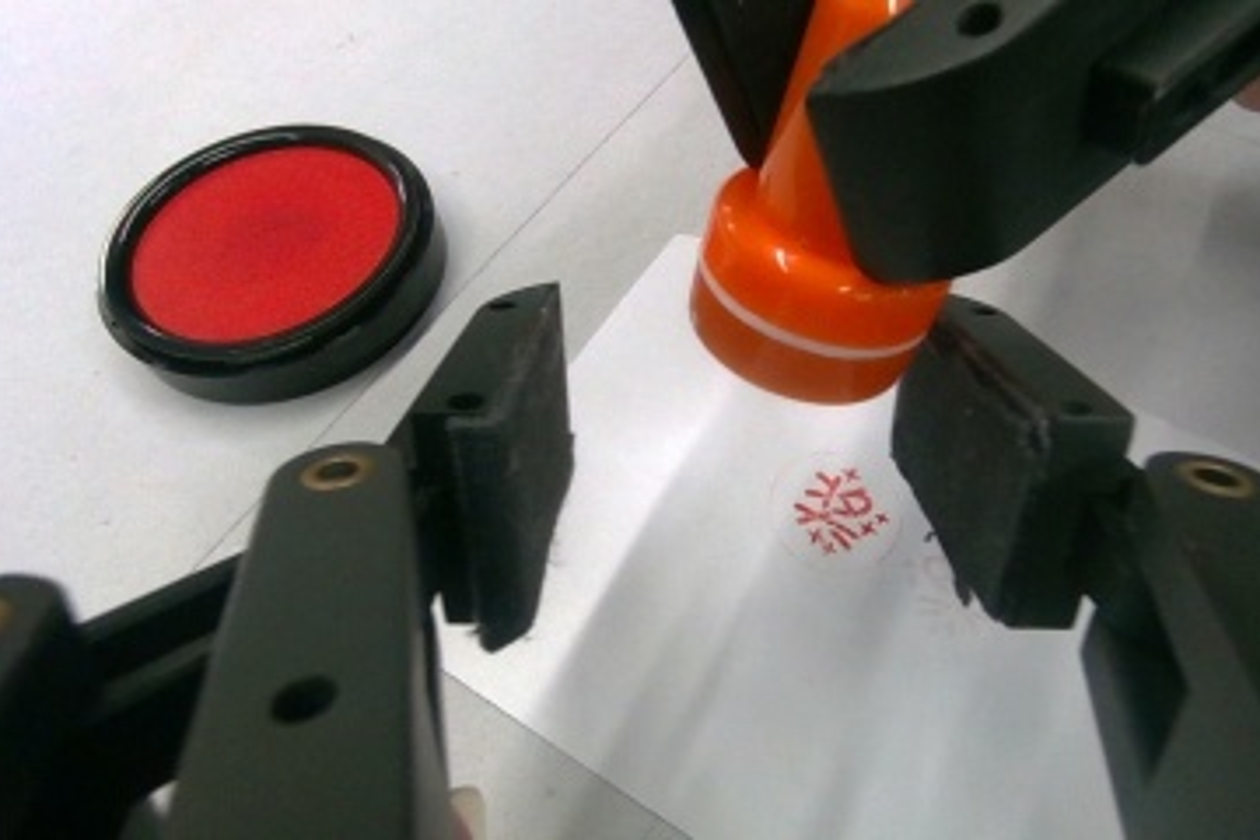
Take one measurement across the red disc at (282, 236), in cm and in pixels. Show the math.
Actual size ≈ 5.6 cm
Edge pixels: (131, 293), (397, 194)
Size in pixels = √((397 - 131)² + (293 - 194)²) = 284 px
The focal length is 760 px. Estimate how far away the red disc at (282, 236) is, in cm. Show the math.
Depth = focal length · actual size / size in pixels = 760 · 5.6 / 284 = 15.0 cm
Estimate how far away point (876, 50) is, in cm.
6.1
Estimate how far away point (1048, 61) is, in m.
0.059
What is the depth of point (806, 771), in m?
0.117
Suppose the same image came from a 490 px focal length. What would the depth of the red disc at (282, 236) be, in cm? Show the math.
Depth = focal length · actual size / size in pixels = 490 · 5.6 / 284 = 9.7 cm
